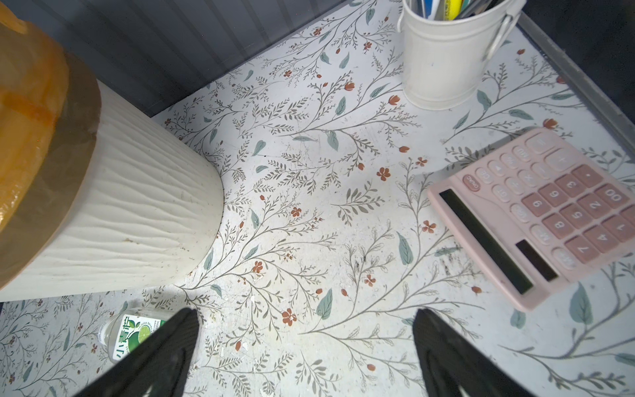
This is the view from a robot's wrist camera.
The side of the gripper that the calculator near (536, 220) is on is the right.
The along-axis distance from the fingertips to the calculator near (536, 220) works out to 0.10 m.
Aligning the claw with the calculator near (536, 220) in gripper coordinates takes 0.21 m right and 0.02 m down.
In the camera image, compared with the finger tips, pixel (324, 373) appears lower.
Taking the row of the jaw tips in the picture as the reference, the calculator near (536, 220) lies above it.
